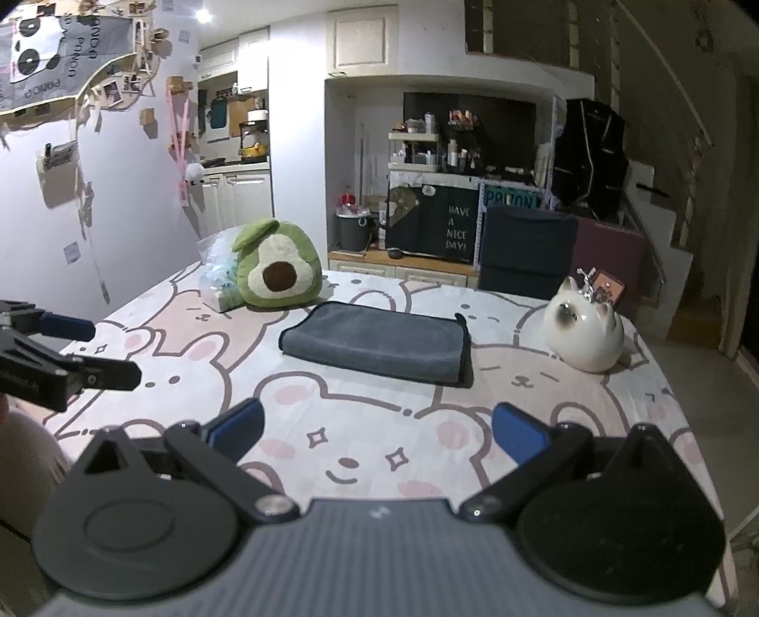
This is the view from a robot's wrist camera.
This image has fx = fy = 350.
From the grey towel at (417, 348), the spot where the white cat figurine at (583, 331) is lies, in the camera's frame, 27.5 centimetres right, 2.8 centimetres up and 6.0 centimetres back.
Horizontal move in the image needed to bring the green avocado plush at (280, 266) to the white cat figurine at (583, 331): right.
